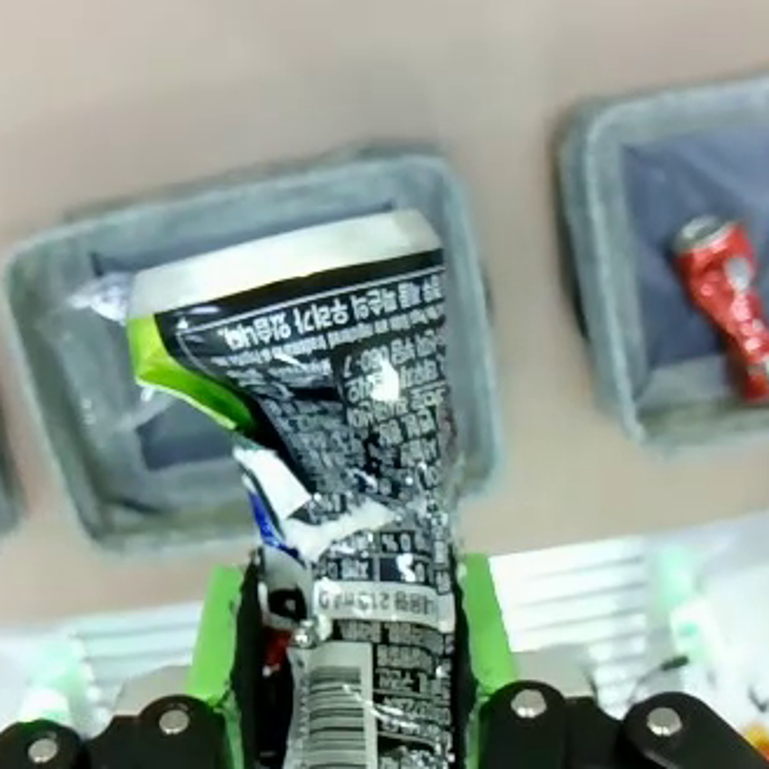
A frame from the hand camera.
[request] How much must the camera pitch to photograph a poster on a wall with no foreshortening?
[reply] roughly 72 degrees
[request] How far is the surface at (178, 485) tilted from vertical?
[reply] roughly 80 degrees
